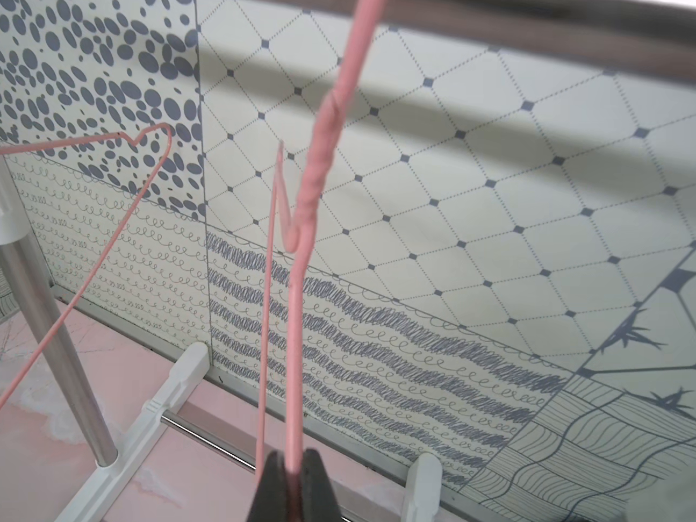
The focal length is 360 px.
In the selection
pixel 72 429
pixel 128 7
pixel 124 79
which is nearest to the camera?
pixel 128 7

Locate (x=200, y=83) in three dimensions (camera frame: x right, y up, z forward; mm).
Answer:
(-143, 159, 330)

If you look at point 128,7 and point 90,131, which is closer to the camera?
point 128,7

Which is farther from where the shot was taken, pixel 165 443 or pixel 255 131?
pixel 165 443

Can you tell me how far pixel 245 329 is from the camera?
0.507 m

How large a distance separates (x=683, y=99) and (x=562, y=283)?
136 millimetres

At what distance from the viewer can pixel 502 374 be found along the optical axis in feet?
1.330

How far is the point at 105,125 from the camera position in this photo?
0.392 metres

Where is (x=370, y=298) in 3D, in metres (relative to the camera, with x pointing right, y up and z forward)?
(0.021, -0.038, 0.405)

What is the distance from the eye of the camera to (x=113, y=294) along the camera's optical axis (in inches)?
22.91

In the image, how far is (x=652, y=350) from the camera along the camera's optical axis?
1.132 ft

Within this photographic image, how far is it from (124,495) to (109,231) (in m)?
0.339

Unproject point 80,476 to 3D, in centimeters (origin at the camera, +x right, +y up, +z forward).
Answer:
(-34.3, -25.9, 41.0)

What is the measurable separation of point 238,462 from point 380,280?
290mm

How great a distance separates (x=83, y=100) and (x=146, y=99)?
10.3cm

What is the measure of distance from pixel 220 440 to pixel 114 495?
0.448 ft

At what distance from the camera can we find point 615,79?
254 mm

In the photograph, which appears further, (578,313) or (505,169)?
(578,313)

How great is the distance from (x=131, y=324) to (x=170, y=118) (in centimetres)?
39.7

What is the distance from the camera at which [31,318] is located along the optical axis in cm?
23.5

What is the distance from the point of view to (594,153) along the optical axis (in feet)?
0.913

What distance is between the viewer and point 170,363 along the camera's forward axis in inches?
21.92

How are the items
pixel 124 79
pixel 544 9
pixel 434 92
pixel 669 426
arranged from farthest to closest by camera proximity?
pixel 669 426 → pixel 124 79 → pixel 434 92 → pixel 544 9
